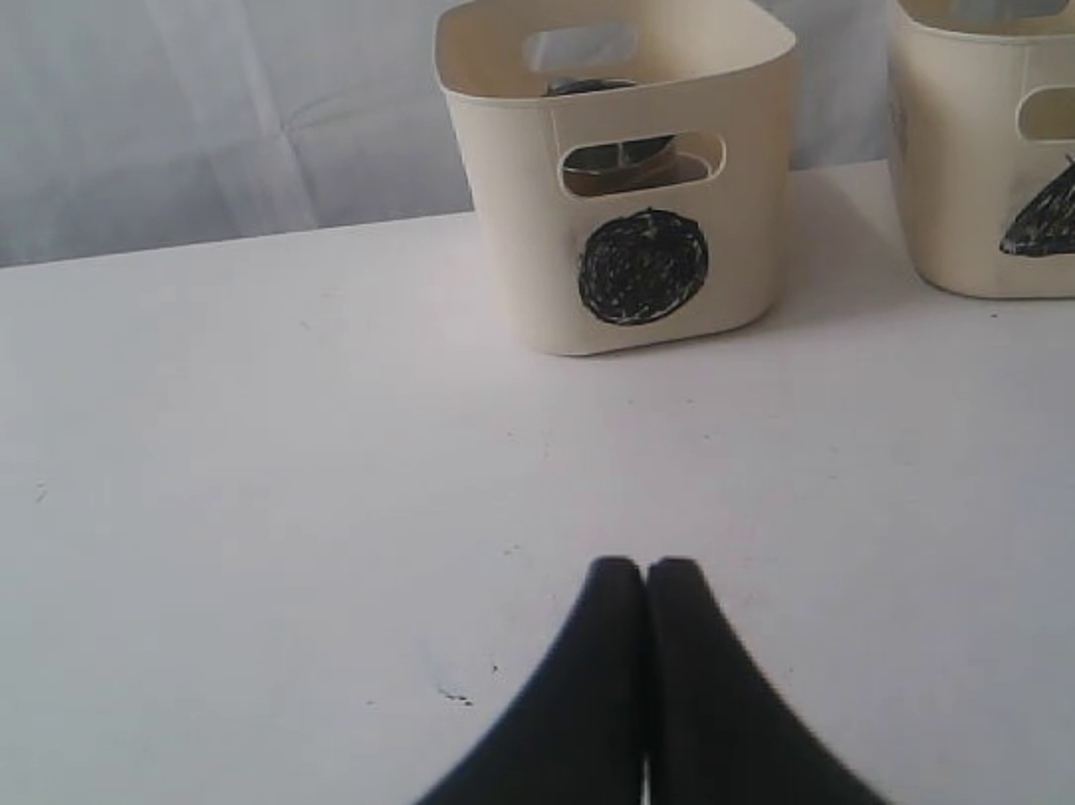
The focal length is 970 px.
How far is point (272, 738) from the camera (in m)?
0.33
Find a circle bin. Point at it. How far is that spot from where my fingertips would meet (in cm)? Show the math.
Where the fingertips would meet: at (644, 628), depth: about 12.0 cm
Circle bin: at (671, 258), depth: about 49.1 cm
Forward = object depth - fingertip depth = 49.1 - 12.0 = 37.1 cm
Right of the fingertips: about 1.9 cm
Down from the fingertips: about -8.7 cm
Straight-line distance = sqrt(forward^2 + right^2 + down^2) = sqrt(37.1^2 + 1.9^2 + (-8.7)^2) = 38.2 cm
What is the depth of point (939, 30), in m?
0.45
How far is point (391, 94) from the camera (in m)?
0.74
